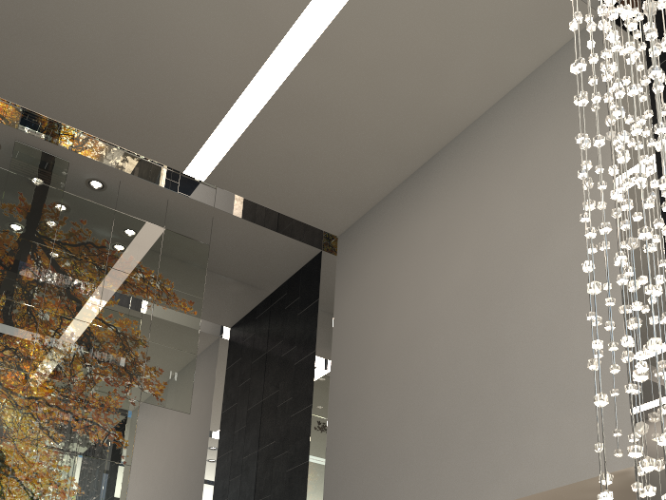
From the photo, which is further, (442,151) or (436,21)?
(442,151)

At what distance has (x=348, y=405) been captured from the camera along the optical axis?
22.9 feet

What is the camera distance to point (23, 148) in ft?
23.9

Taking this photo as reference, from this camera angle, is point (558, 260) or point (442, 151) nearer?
point (558, 260)

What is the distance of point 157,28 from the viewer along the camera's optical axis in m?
6.23

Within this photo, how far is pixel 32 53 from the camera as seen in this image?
6489 mm

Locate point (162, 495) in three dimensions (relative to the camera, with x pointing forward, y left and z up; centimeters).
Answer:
(745, 161, -228)

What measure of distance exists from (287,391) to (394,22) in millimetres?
3624

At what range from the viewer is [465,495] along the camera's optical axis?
526cm

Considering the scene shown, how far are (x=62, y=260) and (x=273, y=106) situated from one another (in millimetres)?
2147

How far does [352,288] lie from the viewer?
25.0ft

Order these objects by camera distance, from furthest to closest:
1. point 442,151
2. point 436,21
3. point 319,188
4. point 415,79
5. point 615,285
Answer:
point 319,188 > point 442,151 > point 415,79 > point 436,21 > point 615,285

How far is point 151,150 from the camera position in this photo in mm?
7319

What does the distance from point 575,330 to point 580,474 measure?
36.0 inches

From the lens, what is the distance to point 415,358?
6.34 m

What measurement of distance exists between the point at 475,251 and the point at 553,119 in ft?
3.33

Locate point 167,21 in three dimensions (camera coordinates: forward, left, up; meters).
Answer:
(6.17, 1.13, 1.52)

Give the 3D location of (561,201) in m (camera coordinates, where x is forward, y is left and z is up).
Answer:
(5.54, -1.49, 0.30)

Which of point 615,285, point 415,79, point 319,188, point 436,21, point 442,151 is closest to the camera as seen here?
point 615,285

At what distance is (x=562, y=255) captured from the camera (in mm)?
5330

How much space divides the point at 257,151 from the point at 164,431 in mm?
2749

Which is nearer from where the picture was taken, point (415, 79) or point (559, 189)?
point (559, 189)

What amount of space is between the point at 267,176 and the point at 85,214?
1.60m
